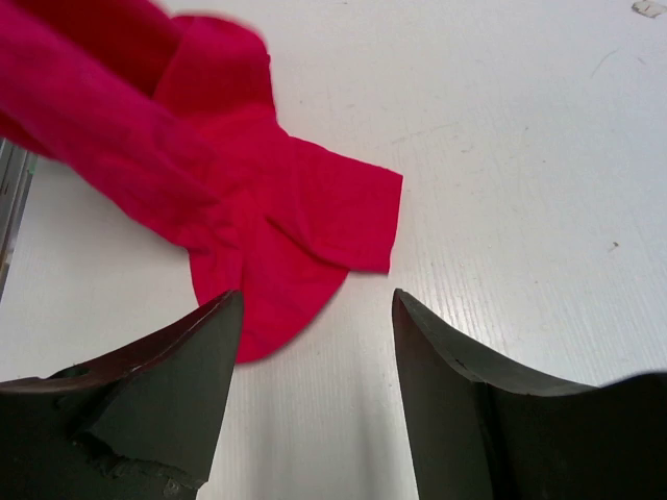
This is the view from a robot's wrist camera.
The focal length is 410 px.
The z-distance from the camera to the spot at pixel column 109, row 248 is 0.378 m.
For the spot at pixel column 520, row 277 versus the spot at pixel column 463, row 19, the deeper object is the spot at pixel column 463, row 19.
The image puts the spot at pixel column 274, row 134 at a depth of 0.381 m.
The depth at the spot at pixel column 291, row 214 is 0.337 m.
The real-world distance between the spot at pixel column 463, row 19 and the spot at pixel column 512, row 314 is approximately 0.320 m.
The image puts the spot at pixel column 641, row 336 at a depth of 0.283 m.
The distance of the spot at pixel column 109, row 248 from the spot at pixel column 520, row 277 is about 0.359 m.
